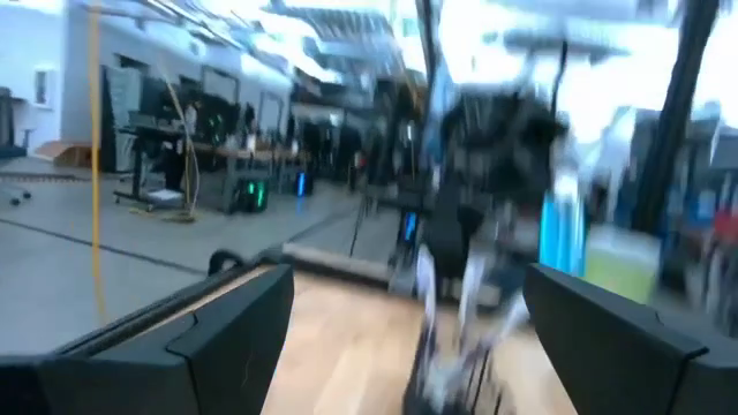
Along the camera's viewing axis, the spot at pixel <341, 99> is 17.2 feet out.
The spot at pixel <5, 138> appears at a camera distance of 11.9 feet.
Measured from the camera, the spot at pixel <241, 95> is 17.1 feet away.
Between the spot at pixel <206, 197> and the spot at pixel <322, 356>, the greater distance from the camera belongs to the spot at pixel <206, 197>.
The spot at pixel <322, 356> and the spot at pixel <257, 158> are 16.9 feet apart.
The image puts the spot at pixel <132, 122> at a depth of 13.8 feet.
